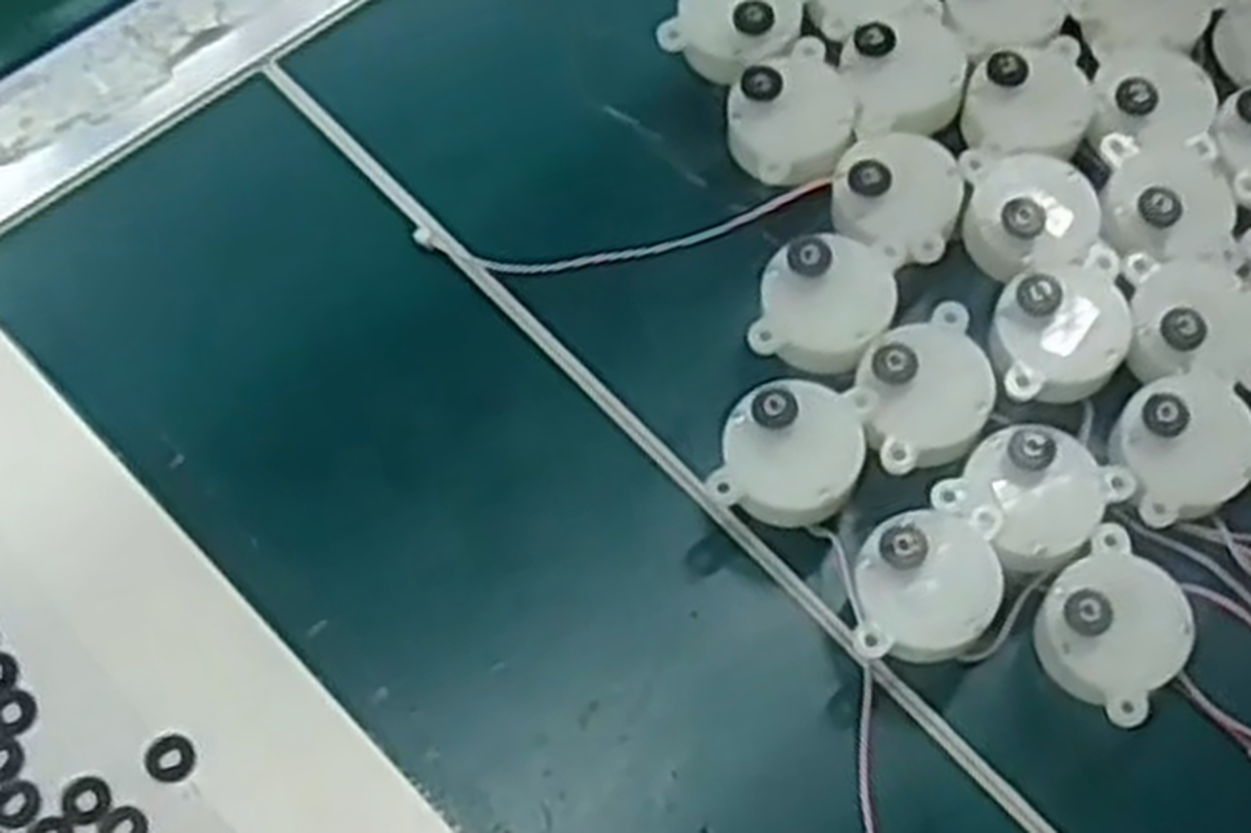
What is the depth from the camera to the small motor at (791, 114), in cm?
36.8
